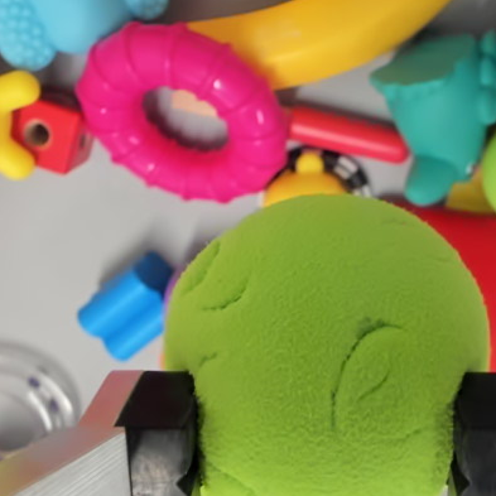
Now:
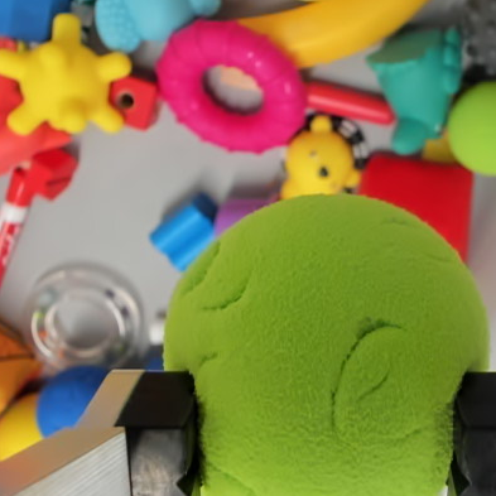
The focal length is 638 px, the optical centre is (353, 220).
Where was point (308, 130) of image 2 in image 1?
[292, 171]
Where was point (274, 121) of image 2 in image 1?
[243, 162]
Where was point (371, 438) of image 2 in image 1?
moved
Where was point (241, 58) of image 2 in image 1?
[193, 77]
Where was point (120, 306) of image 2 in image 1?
[47, 398]
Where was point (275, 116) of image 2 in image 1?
[245, 156]
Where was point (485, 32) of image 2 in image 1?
out of view
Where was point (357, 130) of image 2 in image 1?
[359, 170]
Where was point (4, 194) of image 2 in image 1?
out of view
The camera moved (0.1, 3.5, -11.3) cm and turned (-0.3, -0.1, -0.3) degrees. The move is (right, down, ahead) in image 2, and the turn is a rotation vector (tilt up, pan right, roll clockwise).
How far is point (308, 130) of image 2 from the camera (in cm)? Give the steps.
Match in image 1: (292, 171)
Lens distortion: small
Corrected for the turn = (292, 171) rotated by (0.3, 0.1, 0.3) degrees = (293, 167)
Disparity in y = 167 − 130 = 37 px
Pixels from centre = 167 − 220 = -53 px
Depth = (focal length × move down − pixels from centre × move ahead) ÷ disparity = (638 × 3.5 − (-53) × (-11.3)) ÷ 37 = (2233 − 598.9) ÷ 37 = 1634.1 ÷ 37 = 44.2 cm
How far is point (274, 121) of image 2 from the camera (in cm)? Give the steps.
Match in image 1: (243, 162)
Lens distortion: small
Corrected for the turn = (243, 162) rotated by (0.3, 0.1, 0.3) degrees = (244, 158)
Disparity in y = 158 − 121 = 37 px
Pixels from centre = 158 − 220 = -62 px
Depth = (focal length × move down − pixels from centre × move ahead) ÷ disparity = (638 × 3.5 − (-62) × (-11.3)) ÷ 37 = (2233 − 700.6) ÷ 37 = 1532.4 ÷ 37 = 41.4 cm
